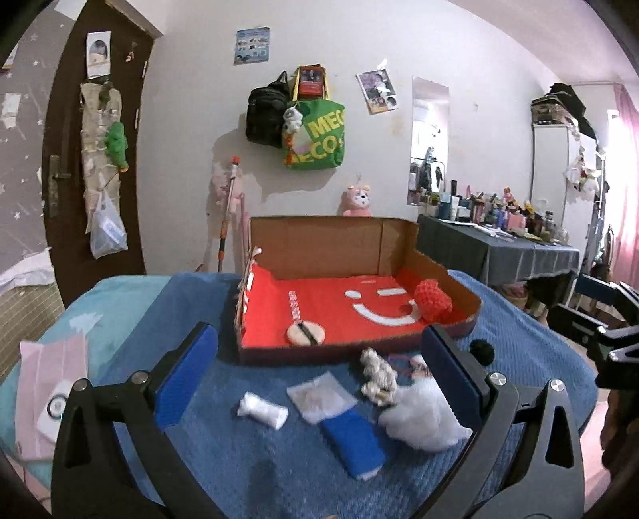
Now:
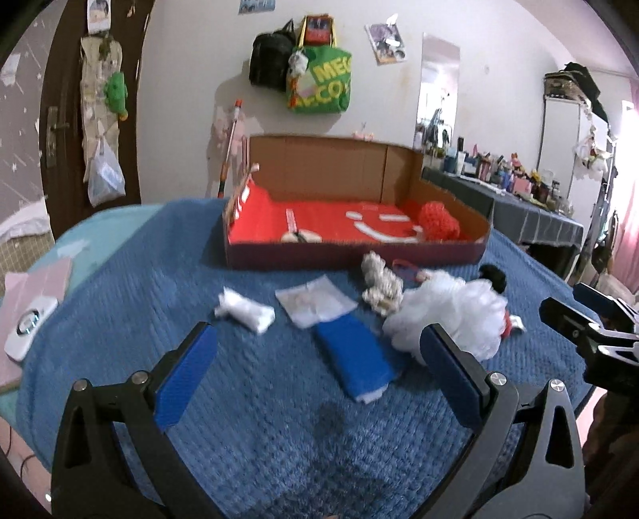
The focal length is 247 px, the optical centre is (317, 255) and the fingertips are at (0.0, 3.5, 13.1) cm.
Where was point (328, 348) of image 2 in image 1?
[334, 439]
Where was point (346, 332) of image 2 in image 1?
[348, 426]
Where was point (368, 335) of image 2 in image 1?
[366, 426]
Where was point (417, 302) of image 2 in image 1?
[407, 402]
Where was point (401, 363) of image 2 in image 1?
[393, 449]
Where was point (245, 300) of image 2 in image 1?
[263, 402]
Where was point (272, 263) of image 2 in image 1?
[281, 360]
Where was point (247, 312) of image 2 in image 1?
[265, 414]
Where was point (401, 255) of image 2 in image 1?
[396, 346]
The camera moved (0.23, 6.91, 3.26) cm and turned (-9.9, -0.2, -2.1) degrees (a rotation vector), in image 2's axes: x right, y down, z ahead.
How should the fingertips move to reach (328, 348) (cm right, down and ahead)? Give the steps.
In image 1: (334, 439)
Lens distortion: too large to triangulate
Depth by eye: about 17.4 cm
Right of the camera: about 0.8 cm
Down from the camera: about 6.9 cm
From the fingertips = (right, down, depth) - fingertips = (0.8, 6.9, 17.4) - (0.0, 3.5, 13.1) = (0.8, 3.4, 4.3) cm
Between the fingers? no
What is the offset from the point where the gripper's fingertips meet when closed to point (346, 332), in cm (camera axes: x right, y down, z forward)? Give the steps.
In image 1: (348, 426)
Lens distortion: too large to triangulate
Depth by eye: about 18.8 cm
Right of the camera: about 2.3 cm
Down from the camera: about 6.2 cm
From the fingertips = (right, down, depth) - fingertips = (2.3, 6.2, 18.8) - (0.0, 3.5, 13.1) = (2.3, 2.7, 5.7) cm
Between the fingers? no
